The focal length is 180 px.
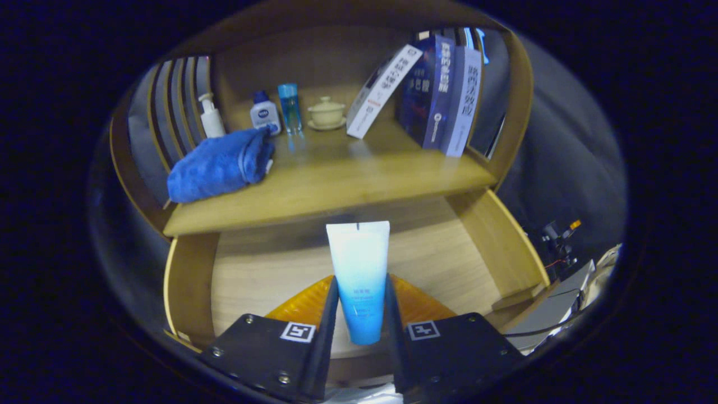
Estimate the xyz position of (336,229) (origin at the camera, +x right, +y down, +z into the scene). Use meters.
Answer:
(-0.017, 0.015, 0.115)

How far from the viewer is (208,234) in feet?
0.806

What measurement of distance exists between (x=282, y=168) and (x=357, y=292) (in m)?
0.229

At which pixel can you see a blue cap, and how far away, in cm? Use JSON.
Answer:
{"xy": [259, 97], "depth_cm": 27.3}

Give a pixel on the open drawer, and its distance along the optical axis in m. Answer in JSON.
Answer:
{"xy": [264, 269], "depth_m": 0.253}

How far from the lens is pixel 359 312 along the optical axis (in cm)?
11.9

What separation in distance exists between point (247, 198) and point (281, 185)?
0.052 meters

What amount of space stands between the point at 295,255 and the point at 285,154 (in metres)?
0.200

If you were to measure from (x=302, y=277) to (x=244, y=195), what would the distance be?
160 millimetres

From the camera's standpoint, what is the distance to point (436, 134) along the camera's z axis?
0.897 ft

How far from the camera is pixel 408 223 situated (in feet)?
1.069

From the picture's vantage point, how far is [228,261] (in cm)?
25.3

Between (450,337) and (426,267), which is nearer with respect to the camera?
(450,337)

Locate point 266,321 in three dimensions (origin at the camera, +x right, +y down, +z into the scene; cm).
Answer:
(-4.7, 6.2, 6.3)

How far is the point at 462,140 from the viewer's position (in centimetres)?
25.5

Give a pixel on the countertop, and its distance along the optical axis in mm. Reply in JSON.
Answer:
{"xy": [359, 174], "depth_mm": 241}

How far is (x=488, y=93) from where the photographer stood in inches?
18.05

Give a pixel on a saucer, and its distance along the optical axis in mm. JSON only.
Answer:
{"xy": [327, 127], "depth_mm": 342}

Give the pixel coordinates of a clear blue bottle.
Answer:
[290,108]

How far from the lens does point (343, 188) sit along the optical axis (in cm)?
21.9

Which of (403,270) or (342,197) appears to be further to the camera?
(403,270)

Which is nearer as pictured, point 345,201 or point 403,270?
point 345,201

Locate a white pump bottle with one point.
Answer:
(211, 116)
